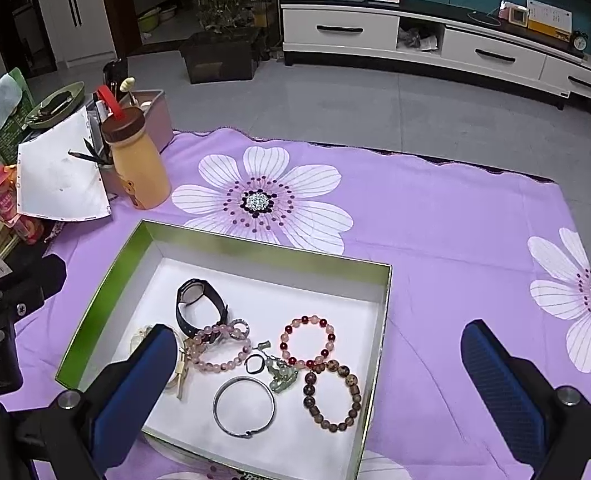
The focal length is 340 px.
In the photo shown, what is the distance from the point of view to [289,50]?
1659 millimetres

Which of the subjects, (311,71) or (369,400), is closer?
(369,400)

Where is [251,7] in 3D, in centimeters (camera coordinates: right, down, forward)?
(-27.8, -131.7, 161.6)

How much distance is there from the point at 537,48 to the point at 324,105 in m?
1.226

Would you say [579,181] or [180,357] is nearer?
[180,357]

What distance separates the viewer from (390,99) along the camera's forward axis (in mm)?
1499

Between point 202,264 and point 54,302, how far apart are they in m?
0.229

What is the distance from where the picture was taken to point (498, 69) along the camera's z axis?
4.710 feet

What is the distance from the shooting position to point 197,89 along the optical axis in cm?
166.1

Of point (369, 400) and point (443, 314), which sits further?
point (443, 314)

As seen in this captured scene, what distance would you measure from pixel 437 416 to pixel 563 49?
201.0 centimetres

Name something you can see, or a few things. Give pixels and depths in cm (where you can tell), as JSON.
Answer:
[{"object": "pink beaded bracelet", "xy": [220, 347]}, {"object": "black wristwatch", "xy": [198, 305], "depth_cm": 37.4}, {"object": "silver bangle", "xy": [243, 405]}]

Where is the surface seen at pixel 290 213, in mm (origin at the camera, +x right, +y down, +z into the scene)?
(-7, -35, 458)

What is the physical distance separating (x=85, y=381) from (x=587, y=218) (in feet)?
5.187

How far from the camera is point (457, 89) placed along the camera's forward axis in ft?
5.187

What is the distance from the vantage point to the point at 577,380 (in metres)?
0.271

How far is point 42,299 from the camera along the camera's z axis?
117mm

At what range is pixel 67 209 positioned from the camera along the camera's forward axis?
0.417m
